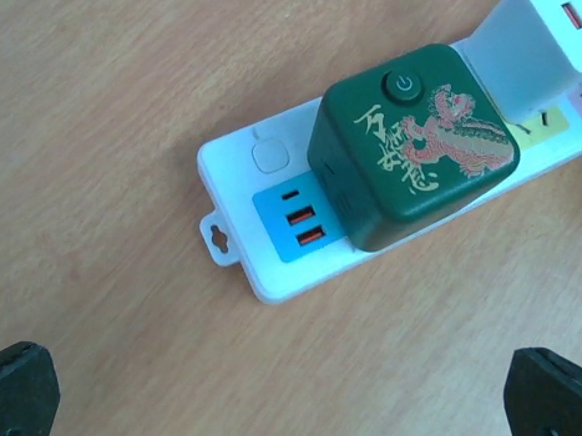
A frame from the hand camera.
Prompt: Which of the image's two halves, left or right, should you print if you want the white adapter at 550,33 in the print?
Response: Right

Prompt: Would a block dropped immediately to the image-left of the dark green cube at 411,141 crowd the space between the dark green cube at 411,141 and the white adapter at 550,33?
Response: No

